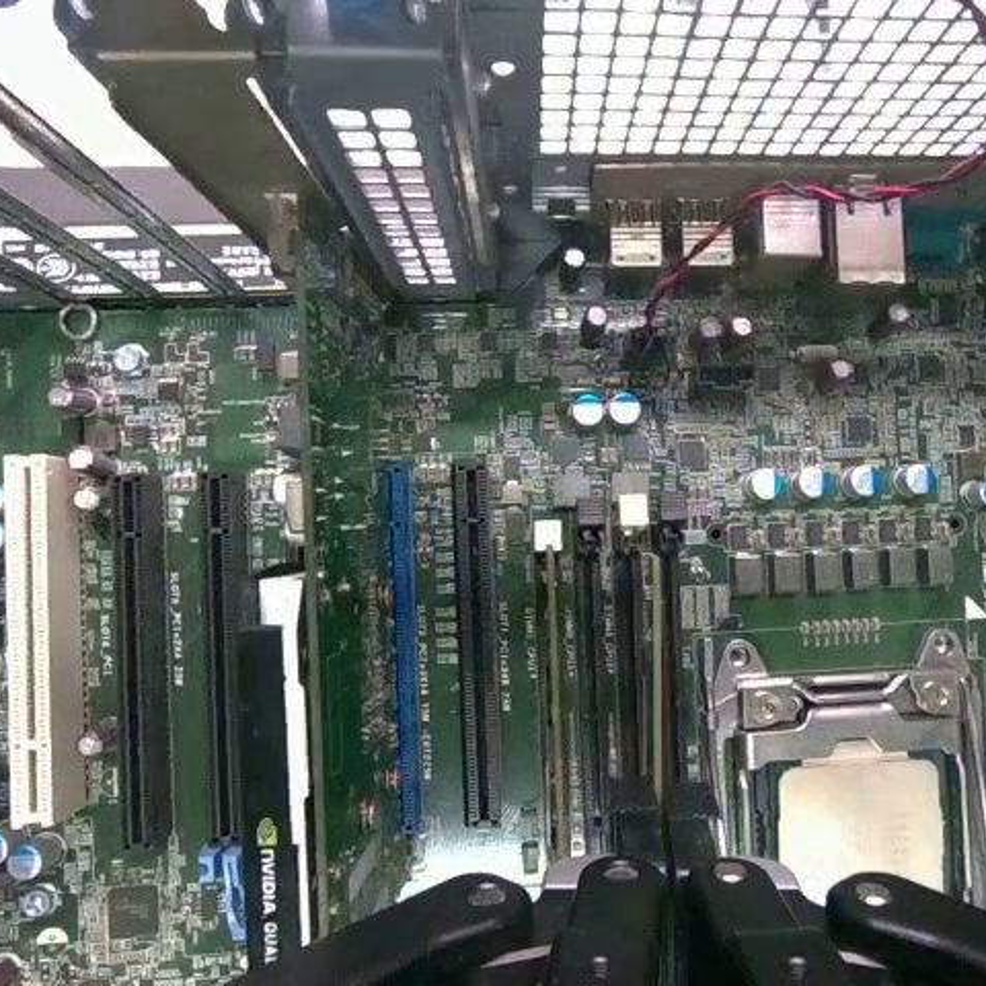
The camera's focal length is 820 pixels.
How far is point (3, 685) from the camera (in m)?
0.196
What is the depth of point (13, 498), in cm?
18.6
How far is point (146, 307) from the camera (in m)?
0.205
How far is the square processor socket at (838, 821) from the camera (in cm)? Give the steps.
Physical size ~ 4.3 cm
Opposite edges: (780, 827), (941, 811)
Size in pixels = sqrt((941 - 780)**2 + (827 - 811)**2) = 162 px
Depth = focal length * physical size / size in pixels = 820 * 4.3 / 162 = 21.8 cm
